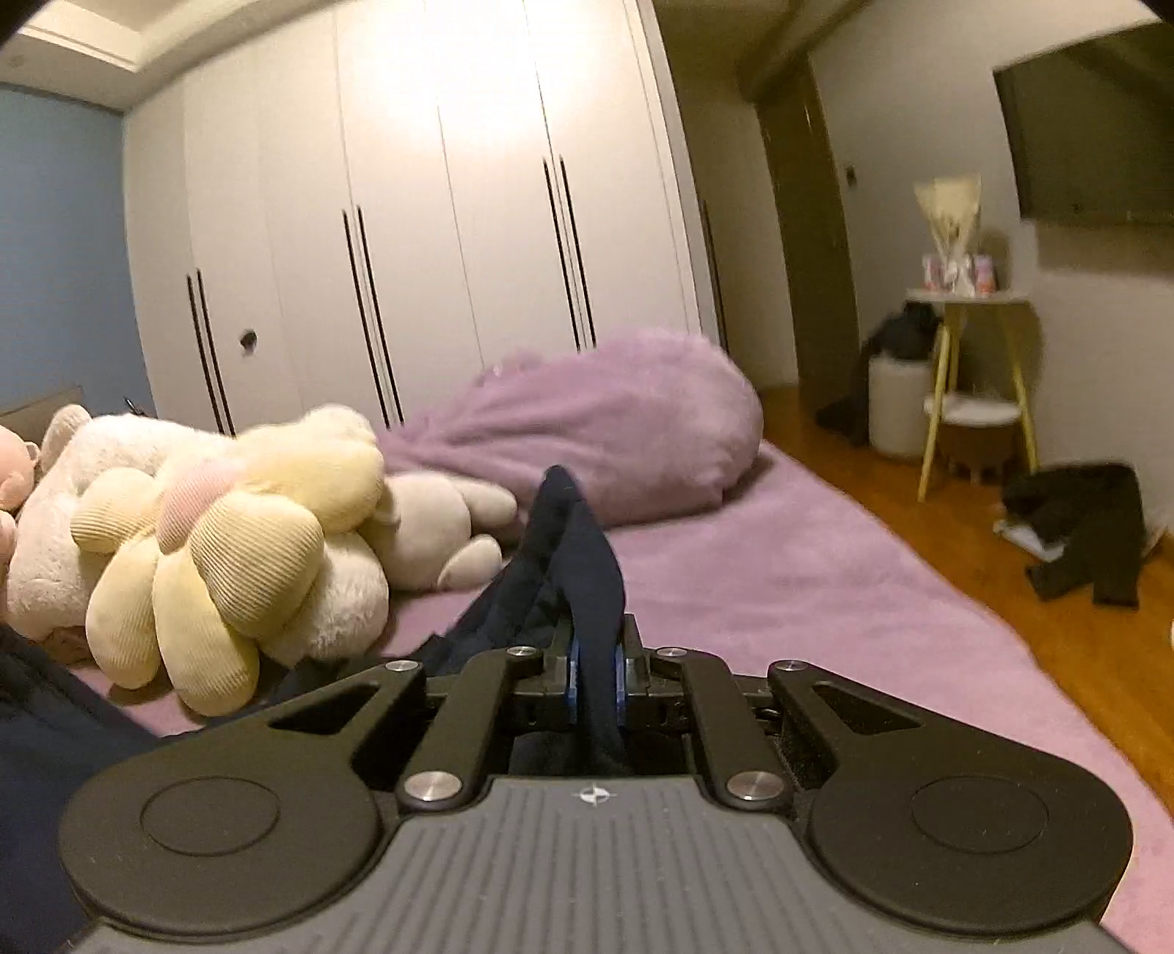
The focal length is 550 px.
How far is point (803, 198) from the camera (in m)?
2.969
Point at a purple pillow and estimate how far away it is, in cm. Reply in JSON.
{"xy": [610, 419], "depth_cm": 75.6}
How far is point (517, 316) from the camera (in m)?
2.174
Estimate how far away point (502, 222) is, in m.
2.068
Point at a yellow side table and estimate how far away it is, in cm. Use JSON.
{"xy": [975, 412], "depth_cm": 166.3}
